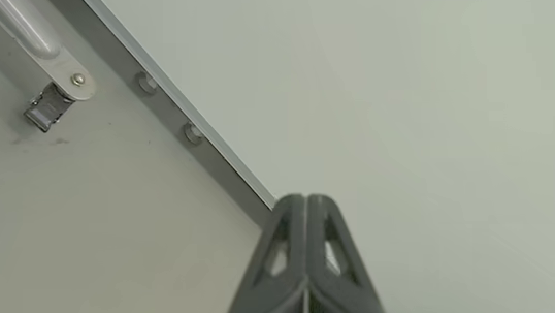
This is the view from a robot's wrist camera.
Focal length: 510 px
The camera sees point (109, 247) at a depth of 0.598 meters.
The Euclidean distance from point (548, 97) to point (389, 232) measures 0.293 meters.
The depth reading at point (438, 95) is 0.605 meters.
